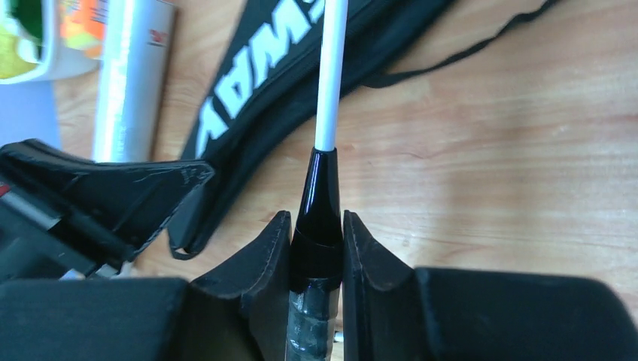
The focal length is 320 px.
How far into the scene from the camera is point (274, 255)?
0.304 ft

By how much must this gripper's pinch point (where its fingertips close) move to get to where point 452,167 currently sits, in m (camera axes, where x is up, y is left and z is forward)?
(0.025, -0.096, 0.062)

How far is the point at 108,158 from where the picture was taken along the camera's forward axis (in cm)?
39.0

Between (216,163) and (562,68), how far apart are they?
0.830ft

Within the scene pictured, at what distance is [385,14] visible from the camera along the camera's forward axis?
21.2cm

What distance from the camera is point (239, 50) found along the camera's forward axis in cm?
28.9

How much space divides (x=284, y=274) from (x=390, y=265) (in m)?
0.043

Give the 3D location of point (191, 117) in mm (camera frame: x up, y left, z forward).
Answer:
(72, 147, 380)

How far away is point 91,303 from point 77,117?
0.717 metres

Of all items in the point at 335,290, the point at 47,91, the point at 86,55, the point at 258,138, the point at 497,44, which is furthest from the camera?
the point at 47,91

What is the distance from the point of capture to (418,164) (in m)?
0.224

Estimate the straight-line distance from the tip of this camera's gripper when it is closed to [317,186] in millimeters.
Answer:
35

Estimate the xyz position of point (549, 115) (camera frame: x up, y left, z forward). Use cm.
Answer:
(3.5, -13.0, 17.8)

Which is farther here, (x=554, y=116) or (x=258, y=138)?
(x=258, y=138)

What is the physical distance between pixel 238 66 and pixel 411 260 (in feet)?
0.717

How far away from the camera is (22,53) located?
55.5 centimetres

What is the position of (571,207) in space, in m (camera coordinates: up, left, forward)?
(-0.016, -0.141, 0.176)

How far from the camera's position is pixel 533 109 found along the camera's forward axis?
0.182m

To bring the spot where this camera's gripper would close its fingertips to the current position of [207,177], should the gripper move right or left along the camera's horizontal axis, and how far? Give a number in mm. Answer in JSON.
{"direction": "left", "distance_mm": 78}

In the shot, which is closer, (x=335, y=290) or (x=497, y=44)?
(x=335, y=290)

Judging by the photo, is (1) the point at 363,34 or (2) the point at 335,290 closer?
(2) the point at 335,290

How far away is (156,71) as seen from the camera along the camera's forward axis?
0.370 meters

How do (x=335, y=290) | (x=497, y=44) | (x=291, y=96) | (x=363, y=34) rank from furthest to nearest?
(x=291, y=96) > (x=363, y=34) > (x=497, y=44) > (x=335, y=290)

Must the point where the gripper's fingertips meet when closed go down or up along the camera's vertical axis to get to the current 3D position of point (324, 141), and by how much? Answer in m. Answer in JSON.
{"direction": "up", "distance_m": 0.031}

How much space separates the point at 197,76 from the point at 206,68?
0.019 m

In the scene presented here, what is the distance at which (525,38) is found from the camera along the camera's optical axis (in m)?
0.182
